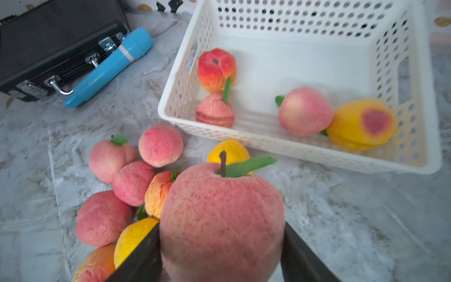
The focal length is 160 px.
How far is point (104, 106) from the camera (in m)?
0.35
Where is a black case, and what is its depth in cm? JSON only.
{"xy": [49, 41], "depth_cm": 34.4}
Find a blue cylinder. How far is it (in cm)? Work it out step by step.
Location: (109, 66)
Opposite edges: (63, 102), (149, 34)
Size in the image = sqrt((149 - 63)^2 + (102 - 34)^2) = 110 px
Actual size ≈ 23.0 cm
Depth = focal length * actual size / size in the image = 160 * 23.0 / 110 = 33.5 cm
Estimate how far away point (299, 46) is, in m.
0.32
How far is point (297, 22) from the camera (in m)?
0.30
